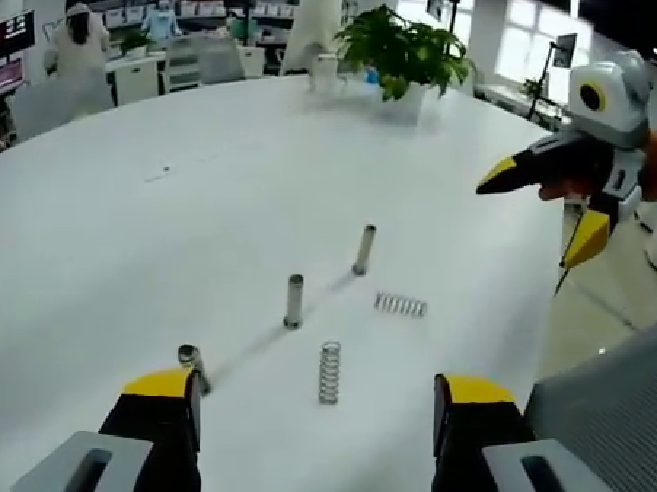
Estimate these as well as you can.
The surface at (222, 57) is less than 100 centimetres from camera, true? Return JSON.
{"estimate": false}
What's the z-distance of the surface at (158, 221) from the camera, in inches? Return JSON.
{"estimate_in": 14.0}
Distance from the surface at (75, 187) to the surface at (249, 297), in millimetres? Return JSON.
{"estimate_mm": 408}
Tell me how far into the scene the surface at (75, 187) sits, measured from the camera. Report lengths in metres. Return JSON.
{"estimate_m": 0.394}
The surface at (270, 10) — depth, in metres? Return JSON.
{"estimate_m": 4.194}
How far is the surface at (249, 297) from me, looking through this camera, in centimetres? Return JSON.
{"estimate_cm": 28.6}
